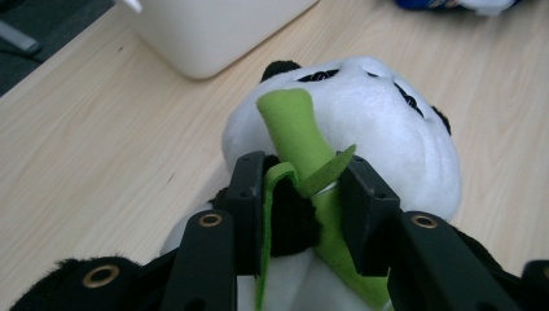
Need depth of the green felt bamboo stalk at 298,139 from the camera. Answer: 9.5 cm
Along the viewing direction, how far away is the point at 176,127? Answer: 31.6 cm
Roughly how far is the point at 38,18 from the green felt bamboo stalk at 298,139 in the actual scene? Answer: 209.9 cm
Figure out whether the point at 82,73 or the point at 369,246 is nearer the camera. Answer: The point at 369,246
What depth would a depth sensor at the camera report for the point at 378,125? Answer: 9.9 cm
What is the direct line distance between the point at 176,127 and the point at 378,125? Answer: 26.2 cm
